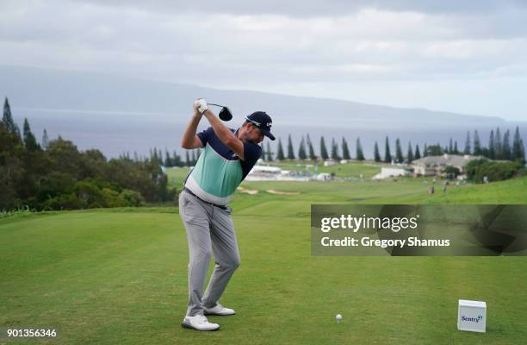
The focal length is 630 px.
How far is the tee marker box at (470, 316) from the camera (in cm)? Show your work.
Edges: (472, 300), (472, 332)
Actual span ≈ 32.3 cm
Apparent span = 332 - 300 = 32 px
Depth = focal length × actual span / apparent span = 630 × 32.3 / 32 = 635.9 cm
